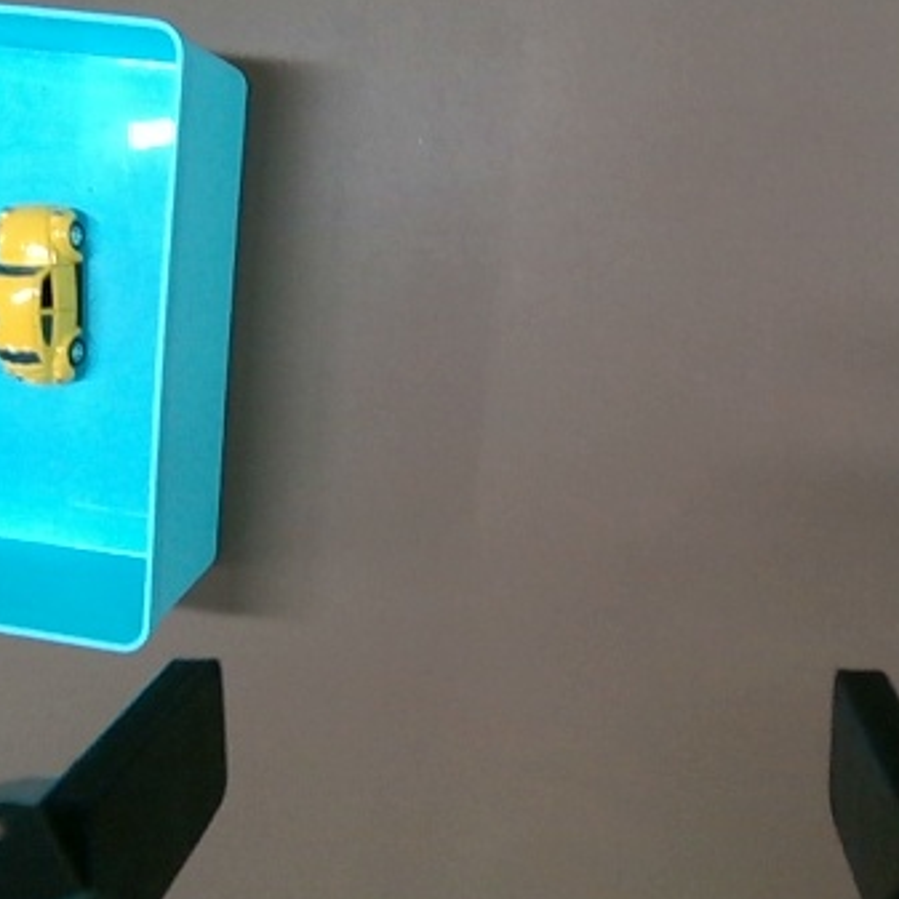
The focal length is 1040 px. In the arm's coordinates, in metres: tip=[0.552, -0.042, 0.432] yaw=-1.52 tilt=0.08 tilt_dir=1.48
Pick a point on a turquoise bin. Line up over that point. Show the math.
Turquoise bin: pixel (193, 329)
Going straight down, the gripper lands at: (637, 386)
Gap right in the picture ≈ -0.231 m
Gap up in the picture ≈ 0.041 m
Picture right, in the arm's axes = (cos(yaw), sin(yaw)) = (cos(-1.52), sin(-1.52)) = (0.051, -0.999)
Picture up, in the arm's axes = (-sin(yaw), cos(yaw)) = (0.999, 0.051)
Move = gap right × picture right + gap up × picture up = -0.231 × (0.051, -0.999) + 0.041 × (0.999, 0.051) = (0.029, 0.233) m
New position = tip + move = (0.552, -0.042) + (0.029, 0.233) = (0.581, 0.191) m
Distance to move = √(0.029² + 0.233²) = 0.235 m
Lined up to begin with (within 0.02 m)? 0.235 ≥ 0.02, so no
